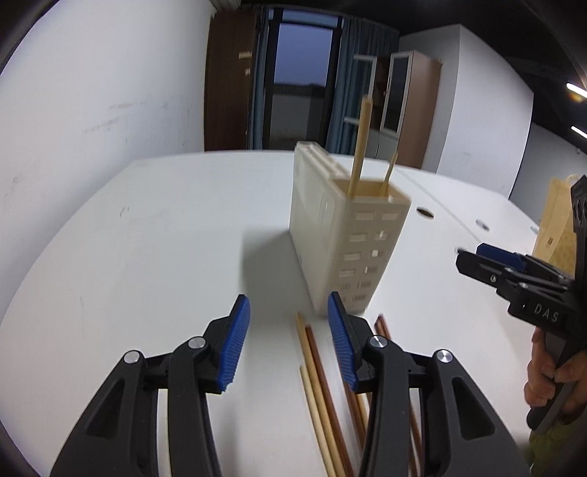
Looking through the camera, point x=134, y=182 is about 22.7 inches away.
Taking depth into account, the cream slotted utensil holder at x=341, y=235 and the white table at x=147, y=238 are 14.1 inches apart.
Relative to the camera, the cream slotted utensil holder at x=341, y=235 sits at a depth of 8.0 inches.
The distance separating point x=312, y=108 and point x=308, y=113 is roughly 3.6 inches.
